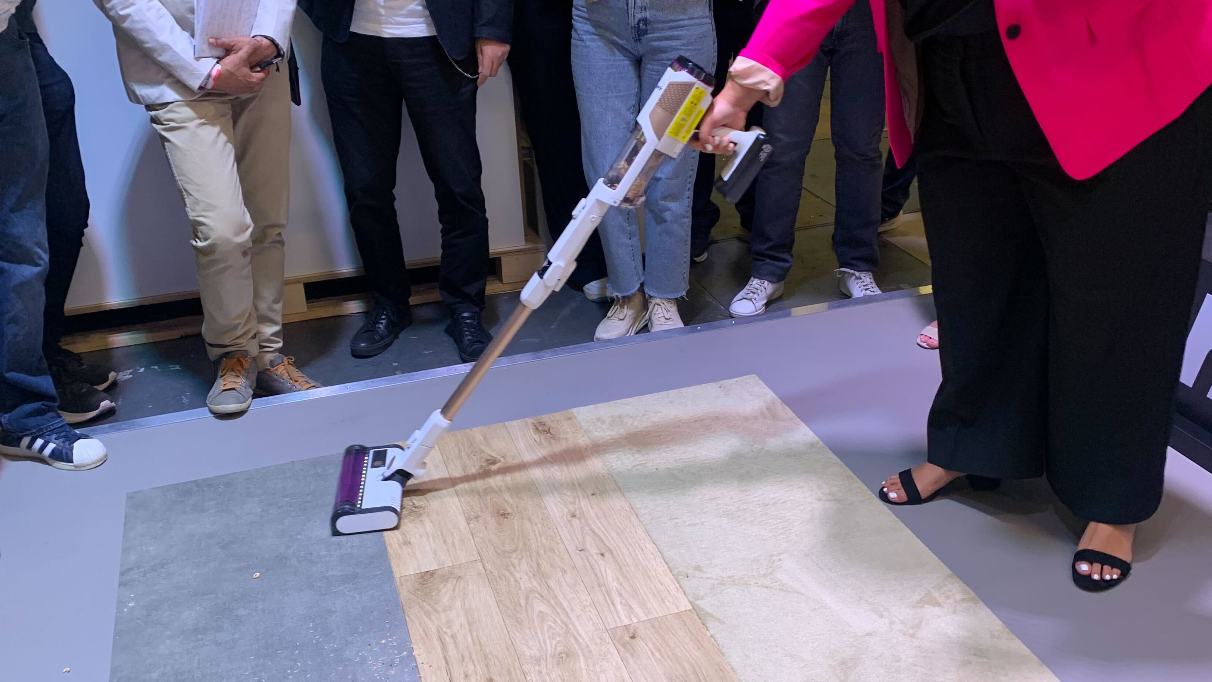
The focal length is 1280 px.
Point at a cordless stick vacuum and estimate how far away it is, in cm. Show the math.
Location: (616, 188)
Opposite edges: (332, 530), (714, 79)
Apparent span = √((714 − 332)² + (530 − 79)²) = 591 px
True span ≈ 98.0 cm
Depth = focal length × true span ÷ apparent span = 1280 × 98.0 ÷ 591 = 212.3 cm
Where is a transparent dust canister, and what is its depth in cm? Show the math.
Location: (627, 165)
Opposite edges: (624, 208), (642, 127)
Apparent span = √((642 − 624)² + (208 − 127)²) = 83 px
True span ≈ 13.5 cm
Depth = focal length × true span ÷ apparent span = 1280 × 13.5 ÷ 83 = 208.2 cm
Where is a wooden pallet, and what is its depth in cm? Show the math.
Location: (298, 299)
Opposite edges: (62, 342), (542, 262)
Apparent span = √((542 − 62)² + (342 − 262)²) = 487 px
True span ≈ 129.2 cm
Depth = focal length × true span ÷ apparent span = 1280 × 129.2 ÷ 487 = 339.6 cm
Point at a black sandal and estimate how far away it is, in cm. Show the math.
Location: (918, 494)
Opposite edges: (880, 494), (1000, 481)
Apparent span = √((1000 − 880)² + (494 − 481)²) = 121 px
True span ≈ 21.8 cm
Depth = focal length × true span ÷ apparent span = 1280 × 21.8 ÷ 121 = 230.6 cm
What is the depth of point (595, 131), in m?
2.939
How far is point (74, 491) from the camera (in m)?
2.377
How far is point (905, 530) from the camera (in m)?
2.217
